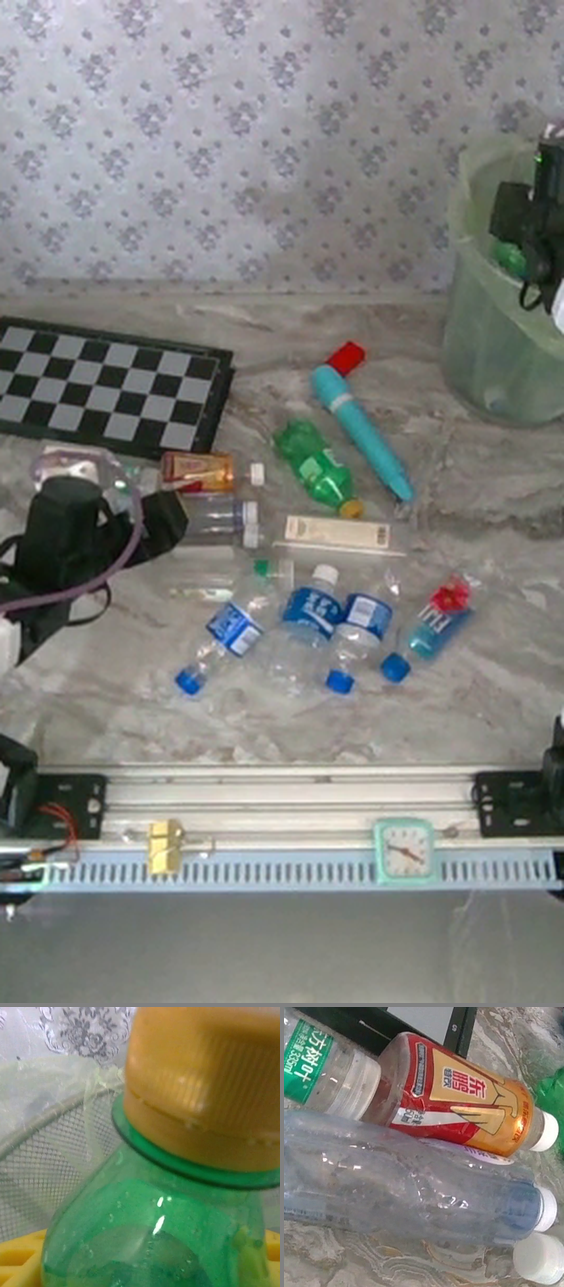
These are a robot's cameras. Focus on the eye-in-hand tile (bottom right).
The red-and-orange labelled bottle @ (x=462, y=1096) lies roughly 11.5 centimetres from the fingertips.
